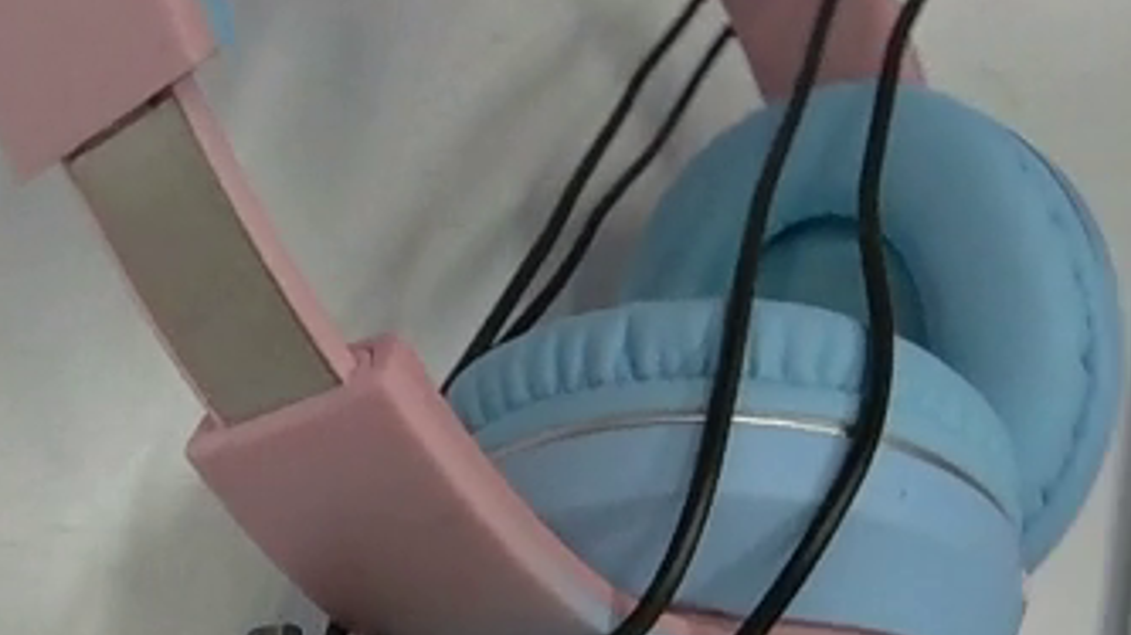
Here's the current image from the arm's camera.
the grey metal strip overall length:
2.9 centimeters
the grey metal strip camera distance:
12.2 centimeters
